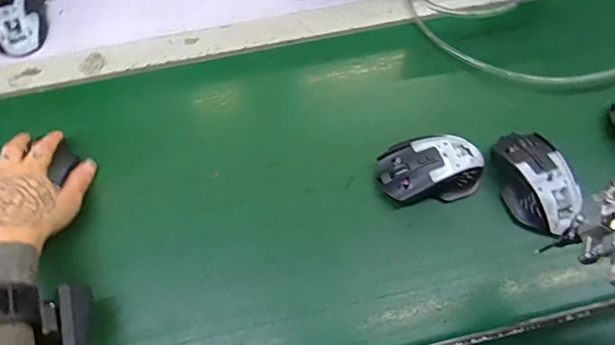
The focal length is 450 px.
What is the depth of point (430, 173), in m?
0.467
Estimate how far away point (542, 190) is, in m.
0.460
